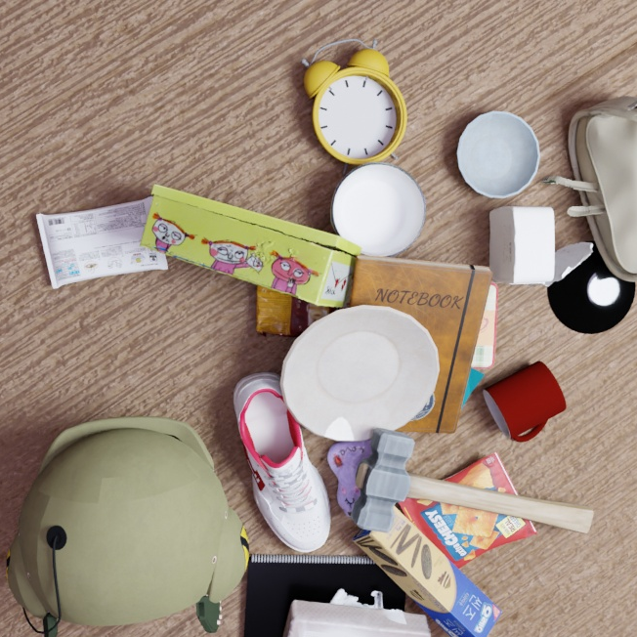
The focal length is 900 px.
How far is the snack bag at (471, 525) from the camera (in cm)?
117.7
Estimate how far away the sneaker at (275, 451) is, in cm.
109.3
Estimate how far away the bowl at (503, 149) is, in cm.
113.0
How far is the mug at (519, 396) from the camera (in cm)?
116.6
